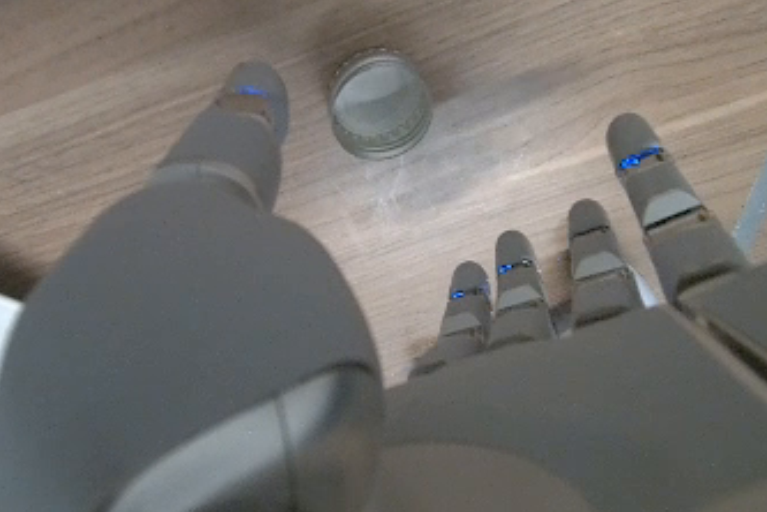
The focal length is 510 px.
What distance is the bottle cap at (383, 104) from the camera at? Answer: 203 millimetres
From this photo, how wide is the bottle cap at (383, 104)? Answer: 41 millimetres
